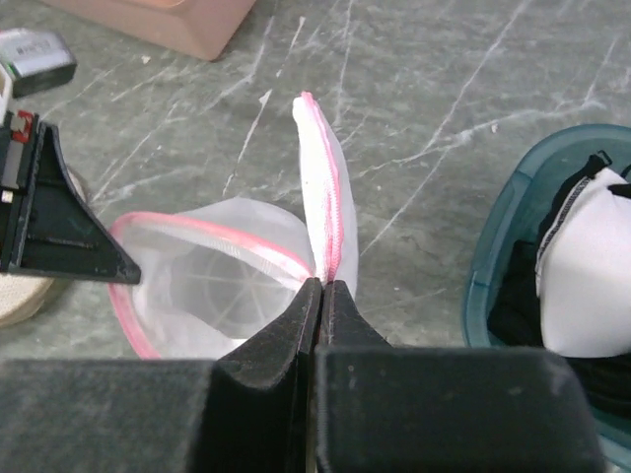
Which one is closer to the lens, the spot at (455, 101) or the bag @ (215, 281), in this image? bag @ (215, 281)
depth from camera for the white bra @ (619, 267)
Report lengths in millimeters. 291
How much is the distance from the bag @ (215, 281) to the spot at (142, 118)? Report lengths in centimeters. 27.6
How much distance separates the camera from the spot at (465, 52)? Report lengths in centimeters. 47.9
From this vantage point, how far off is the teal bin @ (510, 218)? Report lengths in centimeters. 32.7
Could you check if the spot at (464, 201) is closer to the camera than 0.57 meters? Yes
